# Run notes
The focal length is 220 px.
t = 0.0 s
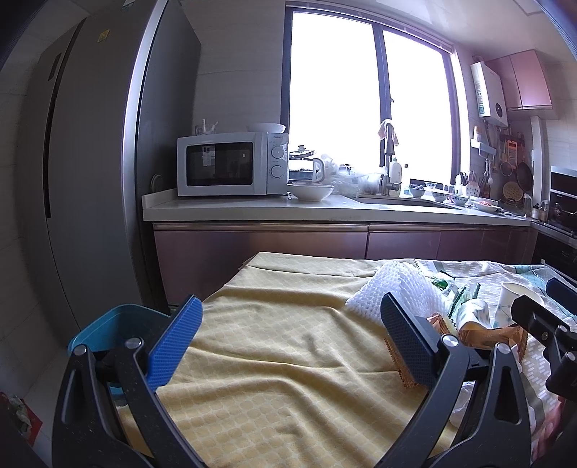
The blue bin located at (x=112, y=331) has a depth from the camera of 0.296 m.
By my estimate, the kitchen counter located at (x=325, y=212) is 0.674 m from the camera.
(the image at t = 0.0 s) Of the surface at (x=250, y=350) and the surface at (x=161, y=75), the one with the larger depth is the surface at (x=161, y=75).
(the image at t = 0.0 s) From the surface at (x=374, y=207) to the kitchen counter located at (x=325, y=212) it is 0.180 m.
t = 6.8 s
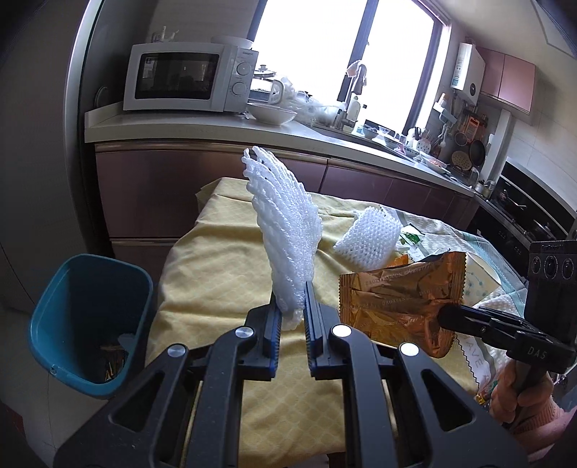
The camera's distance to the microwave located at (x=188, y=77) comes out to 0.527 m.
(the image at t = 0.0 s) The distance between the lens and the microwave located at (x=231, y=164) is 0.795 m.
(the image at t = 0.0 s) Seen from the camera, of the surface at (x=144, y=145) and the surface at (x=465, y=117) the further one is the surface at (x=465, y=117).
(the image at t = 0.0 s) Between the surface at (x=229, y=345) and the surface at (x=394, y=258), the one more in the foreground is the surface at (x=229, y=345).
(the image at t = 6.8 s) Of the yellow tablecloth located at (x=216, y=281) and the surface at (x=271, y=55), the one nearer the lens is the yellow tablecloth located at (x=216, y=281).
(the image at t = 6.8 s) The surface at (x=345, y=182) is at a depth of 0.755 m.
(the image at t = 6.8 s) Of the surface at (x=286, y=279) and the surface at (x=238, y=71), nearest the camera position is the surface at (x=286, y=279).
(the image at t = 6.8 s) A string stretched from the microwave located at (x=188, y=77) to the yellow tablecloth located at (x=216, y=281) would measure 0.678 m.
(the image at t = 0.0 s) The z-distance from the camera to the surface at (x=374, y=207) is 0.709 m.
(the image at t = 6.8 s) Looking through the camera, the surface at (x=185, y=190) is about 0.574 m away.
